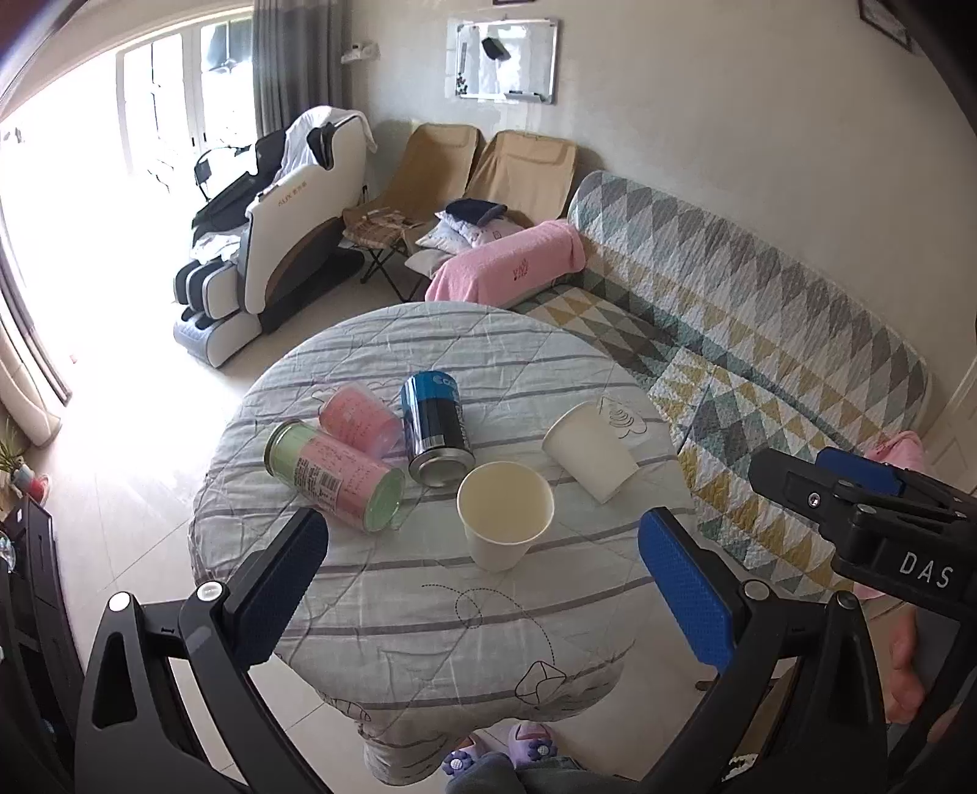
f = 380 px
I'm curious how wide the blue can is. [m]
0.059 metres

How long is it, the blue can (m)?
0.123 metres

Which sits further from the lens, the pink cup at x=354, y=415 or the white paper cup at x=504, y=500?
The pink cup

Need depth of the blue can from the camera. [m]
0.340 metres

